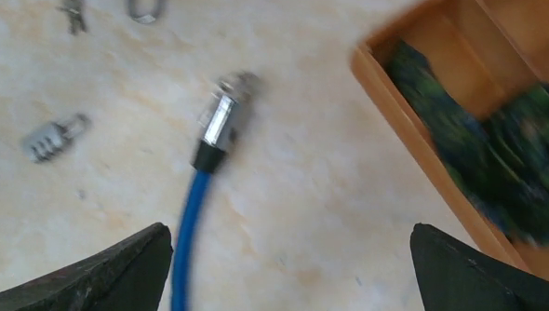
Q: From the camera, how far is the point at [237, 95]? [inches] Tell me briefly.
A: Somewhere near 12.3in.
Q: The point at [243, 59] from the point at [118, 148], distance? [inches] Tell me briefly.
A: About 4.9in, straight-line.
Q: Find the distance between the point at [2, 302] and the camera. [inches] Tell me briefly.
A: Around 3.1in.
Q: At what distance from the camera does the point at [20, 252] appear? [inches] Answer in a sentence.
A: The camera is 13.3in from the point at [20, 252].
